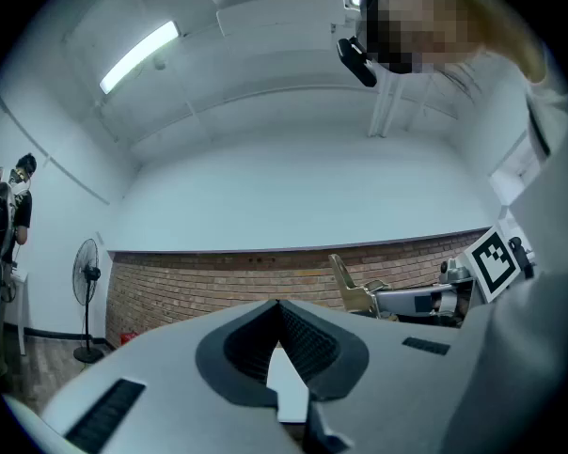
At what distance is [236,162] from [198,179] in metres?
0.49

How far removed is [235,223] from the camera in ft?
3.88

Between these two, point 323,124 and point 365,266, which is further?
point 323,124

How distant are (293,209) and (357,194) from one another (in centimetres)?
60.4

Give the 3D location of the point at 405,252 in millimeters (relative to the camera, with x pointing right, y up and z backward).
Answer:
(1115, -228, -1056)

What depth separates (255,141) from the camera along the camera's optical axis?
167.6 centimetres

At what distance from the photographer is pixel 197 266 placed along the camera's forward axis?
1.20 metres

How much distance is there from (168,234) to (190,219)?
29.7cm

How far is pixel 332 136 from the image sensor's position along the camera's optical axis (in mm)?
1577

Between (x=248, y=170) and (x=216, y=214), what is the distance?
58.4 centimetres

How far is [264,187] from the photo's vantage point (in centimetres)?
131.3

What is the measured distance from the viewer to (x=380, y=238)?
99.9 cm

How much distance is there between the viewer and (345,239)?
102.9cm

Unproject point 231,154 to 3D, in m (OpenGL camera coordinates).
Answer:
(-0.651, 0.911, -1.610)

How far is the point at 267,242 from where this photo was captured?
1079 mm

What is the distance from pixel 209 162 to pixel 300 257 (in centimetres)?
160.7

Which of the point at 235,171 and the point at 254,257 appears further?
the point at 235,171

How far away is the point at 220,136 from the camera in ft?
6.11

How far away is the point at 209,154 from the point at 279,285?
6.104 ft

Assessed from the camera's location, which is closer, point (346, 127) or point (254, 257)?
point (254, 257)

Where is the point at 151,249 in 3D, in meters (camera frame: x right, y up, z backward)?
(-1.400, -0.234, -1.170)

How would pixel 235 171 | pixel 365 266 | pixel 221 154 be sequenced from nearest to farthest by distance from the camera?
1. pixel 365 266
2. pixel 235 171
3. pixel 221 154

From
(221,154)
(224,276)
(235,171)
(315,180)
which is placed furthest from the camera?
(221,154)
